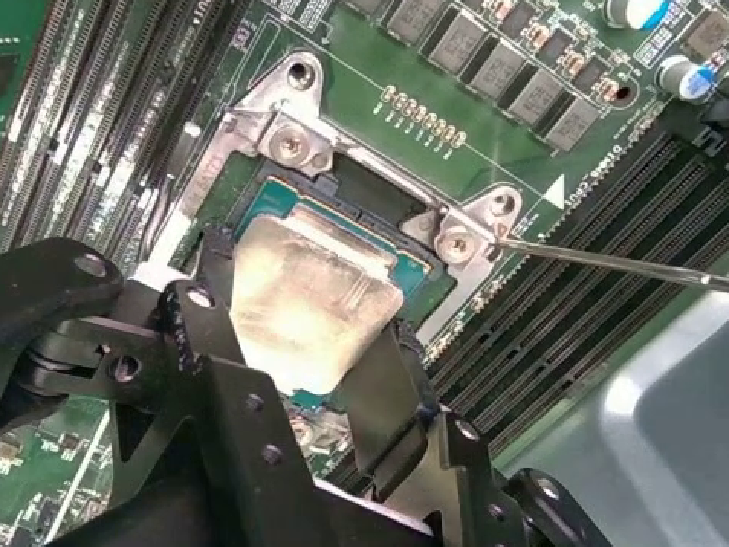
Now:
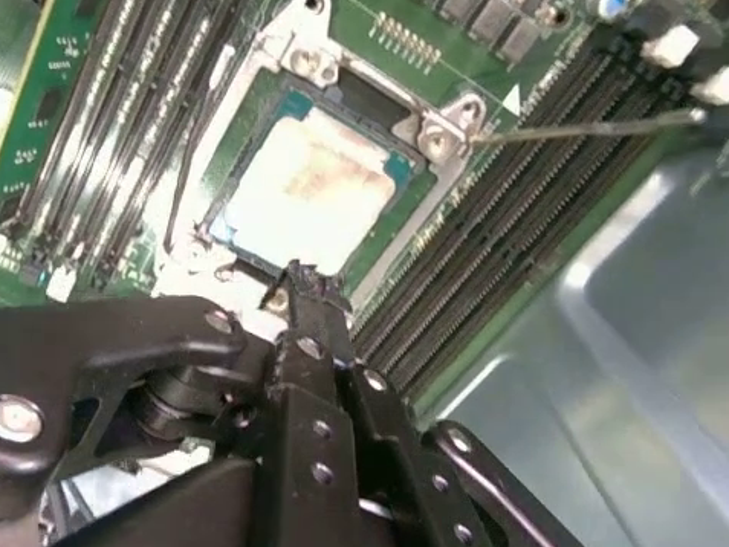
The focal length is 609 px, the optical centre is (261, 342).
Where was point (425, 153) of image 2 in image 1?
[443, 256]
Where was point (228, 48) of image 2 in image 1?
[190, 127]
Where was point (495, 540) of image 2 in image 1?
on the gripper
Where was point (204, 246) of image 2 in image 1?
hidden
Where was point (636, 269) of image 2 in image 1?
[705, 402]
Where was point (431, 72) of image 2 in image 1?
[453, 157]
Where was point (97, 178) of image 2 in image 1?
hidden
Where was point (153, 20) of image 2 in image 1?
[91, 93]
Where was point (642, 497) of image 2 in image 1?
out of view
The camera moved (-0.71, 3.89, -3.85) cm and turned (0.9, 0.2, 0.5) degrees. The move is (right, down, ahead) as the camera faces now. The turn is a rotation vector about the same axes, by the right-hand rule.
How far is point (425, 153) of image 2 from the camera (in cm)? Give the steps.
Match in image 1: (443, 256)
Lens distortion: small
With the camera's turn undone = (443, 256) rotated by (-0.9, -0.2, -0.5) degrees = (440, 264)
Disparity in y = 264 - 153 = 111 px
Pixels from centre = 264 - 342 = -78 px
Depth = (focal length * move down - pixels from centre * move ahead) / disparity = (609 * 3.89 - (-78) * (-3.85)) / 111 = (2369.01 - 300.3) / 111 = 2068.71 / 111 = 18.6 cm
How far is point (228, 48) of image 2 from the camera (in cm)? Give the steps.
Match in image 1: (190, 127)
Lens distortion: small
With the camera's turn undone = (190, 127) rotated by (-0.9, -0.2, -0.5) degrees = (186, 138)
Disparity in y = 138 - 48 = 90 px
Pixels from centre = 138 - 342 = -204 px
Depth = (focal length * move down - pixels from centre * move ahead) / disparity = (609 * 3.89 - (-204) * (-3.85)) / 90 = (2369.01 - 785.4) / 90 = 1583.61 / 90 = 17.6 cm
